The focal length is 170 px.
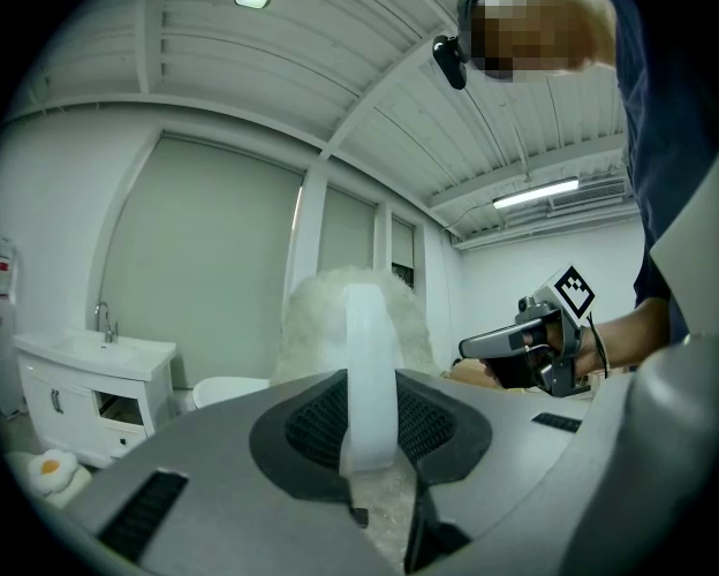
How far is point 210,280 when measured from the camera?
3.466 feet

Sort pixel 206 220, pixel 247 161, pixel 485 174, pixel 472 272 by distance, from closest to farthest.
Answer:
pixel 206 220, pixel 247 161, pixel 485 174, pixel 472 272

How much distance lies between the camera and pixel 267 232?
136.2 cm

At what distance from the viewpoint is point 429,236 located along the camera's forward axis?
2624mm

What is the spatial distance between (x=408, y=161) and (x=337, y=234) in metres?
1.222

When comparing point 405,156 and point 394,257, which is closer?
point 405,156

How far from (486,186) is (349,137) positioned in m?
1.698

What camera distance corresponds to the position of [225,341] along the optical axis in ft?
3.560

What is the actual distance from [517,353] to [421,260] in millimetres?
2524

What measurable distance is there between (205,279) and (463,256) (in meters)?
4.054

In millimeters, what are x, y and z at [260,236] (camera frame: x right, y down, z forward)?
(-828, -430, 1322)

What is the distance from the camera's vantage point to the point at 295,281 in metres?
1.351

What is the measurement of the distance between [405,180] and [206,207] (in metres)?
2.213

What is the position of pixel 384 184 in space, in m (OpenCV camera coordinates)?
(0.315, -1.327, 2.027)

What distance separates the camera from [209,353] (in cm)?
99.7

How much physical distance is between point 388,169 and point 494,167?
1.333 meters

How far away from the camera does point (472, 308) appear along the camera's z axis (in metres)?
3.034

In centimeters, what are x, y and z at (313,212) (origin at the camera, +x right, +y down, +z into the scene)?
(-42.0, -69.6, 150.2)

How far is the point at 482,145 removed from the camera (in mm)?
1300

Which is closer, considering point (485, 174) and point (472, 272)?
point (485, 174)

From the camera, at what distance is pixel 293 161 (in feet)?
4.731

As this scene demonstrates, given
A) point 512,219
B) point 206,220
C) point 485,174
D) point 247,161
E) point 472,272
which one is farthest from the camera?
point 472,272

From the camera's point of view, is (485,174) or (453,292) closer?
(485,174)
